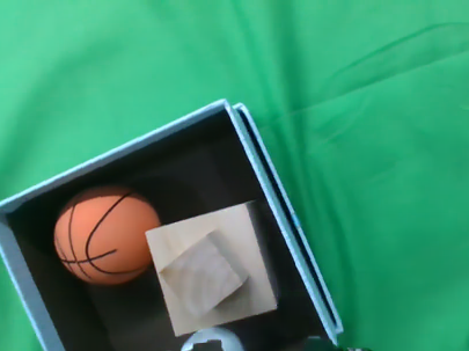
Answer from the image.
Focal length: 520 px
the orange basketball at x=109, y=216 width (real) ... 50 mm
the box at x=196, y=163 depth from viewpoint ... 343 mm
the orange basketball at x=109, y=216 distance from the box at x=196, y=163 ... 74 mm
